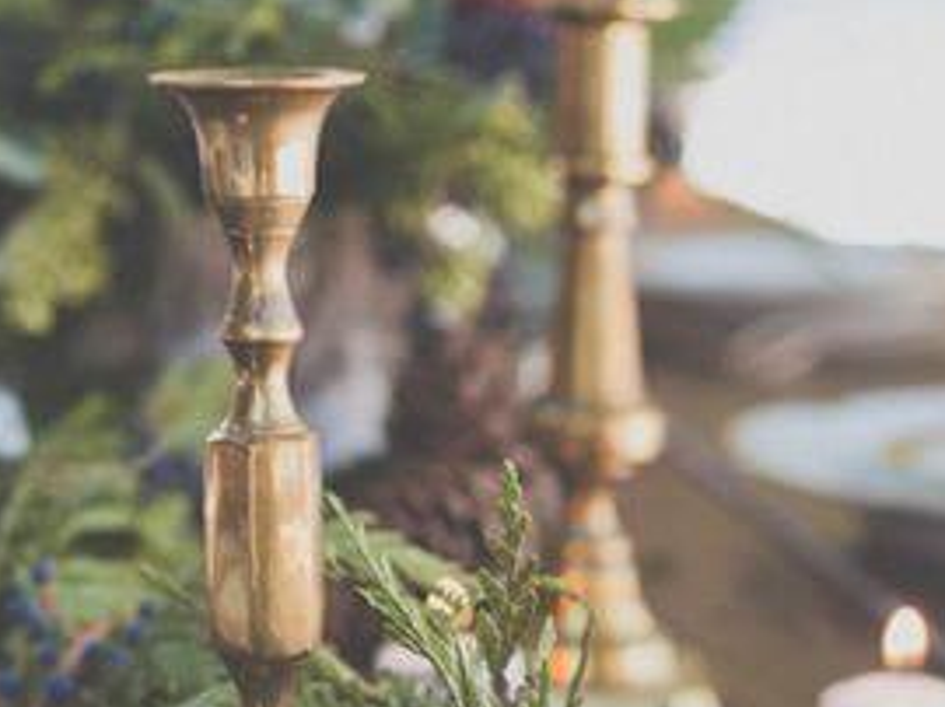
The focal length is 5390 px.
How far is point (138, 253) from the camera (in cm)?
167.1
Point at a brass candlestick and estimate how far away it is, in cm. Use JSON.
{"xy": [246, 631], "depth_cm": 109.0}
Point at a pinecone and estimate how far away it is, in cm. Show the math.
Position in the image: (449, 456)
Endpoints: (358, 659), (498, 330)
Span in pixels = √((498 - 358)² + (659 - 330)²) = 358 px
Real span ≈ 10.1 cm
Distance = focal length · real span / span in pixels = 5390 · 10.1 / 358 = 152.1 cm
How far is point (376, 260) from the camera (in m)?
1.63
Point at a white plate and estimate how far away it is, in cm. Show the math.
Position in the image: (761, 267)
Endpoints: (638, 264), (911, 274)
Span in pixels = √((911 - 638)² + (274 - 264)²) = 273 px
Real span ≈ 11.8 cm
Distance = focal length · real span / span in pixels = 5390 · 11.8 / 273 = 233.0 cm
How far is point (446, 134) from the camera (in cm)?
162.4
